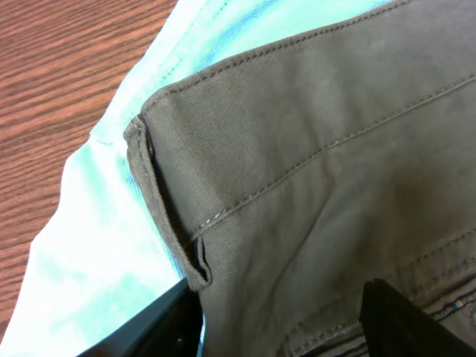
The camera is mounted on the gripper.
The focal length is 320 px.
The gripper must shift which way to line up with the grey cloth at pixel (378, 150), left or right?

Right

Tell me whether the jaws would still fall short of the grey cloth once pushed 0.8 in along their axis.

Yes

